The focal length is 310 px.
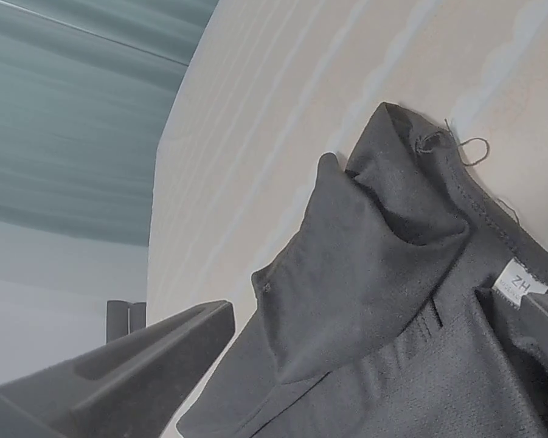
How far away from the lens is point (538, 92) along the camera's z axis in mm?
91

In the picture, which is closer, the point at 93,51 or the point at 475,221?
the point at 475,221

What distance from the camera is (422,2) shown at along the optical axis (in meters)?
0.150

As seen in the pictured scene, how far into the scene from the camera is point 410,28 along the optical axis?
160 mm

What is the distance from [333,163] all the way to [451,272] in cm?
10.3

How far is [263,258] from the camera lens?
30.8 centimetres

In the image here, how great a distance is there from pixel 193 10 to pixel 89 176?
1280mm

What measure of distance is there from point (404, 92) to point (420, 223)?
0.275 ft

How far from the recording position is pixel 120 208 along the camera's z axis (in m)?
2.296

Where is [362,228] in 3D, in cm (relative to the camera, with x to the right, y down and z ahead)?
(4.2, 0.5, 14.9)

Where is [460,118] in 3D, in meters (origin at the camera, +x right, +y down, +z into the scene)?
(0.088, -0.047, 0.128)

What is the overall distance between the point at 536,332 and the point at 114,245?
111.72 inches

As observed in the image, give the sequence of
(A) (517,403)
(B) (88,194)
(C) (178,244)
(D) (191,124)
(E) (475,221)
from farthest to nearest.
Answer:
(B) (88,194) → (D) (191,124) → (C) (178,244) → (E) (475,221) → (A) (517,403)

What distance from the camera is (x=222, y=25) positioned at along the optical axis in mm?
757

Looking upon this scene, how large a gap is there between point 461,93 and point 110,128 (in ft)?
6.504

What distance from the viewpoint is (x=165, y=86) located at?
5.228 feet

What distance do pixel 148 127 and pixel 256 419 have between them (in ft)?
5.934

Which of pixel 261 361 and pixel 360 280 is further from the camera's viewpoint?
pixel 261 361

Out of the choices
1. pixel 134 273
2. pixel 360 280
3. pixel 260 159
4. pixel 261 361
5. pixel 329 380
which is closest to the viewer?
pixel 360 280

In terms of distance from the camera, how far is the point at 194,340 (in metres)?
0.087

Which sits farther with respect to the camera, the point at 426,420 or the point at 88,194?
the point at 88,194

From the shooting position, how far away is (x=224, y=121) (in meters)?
0.495

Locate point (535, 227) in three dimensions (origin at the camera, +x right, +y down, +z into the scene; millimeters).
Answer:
(99, 8, 95)
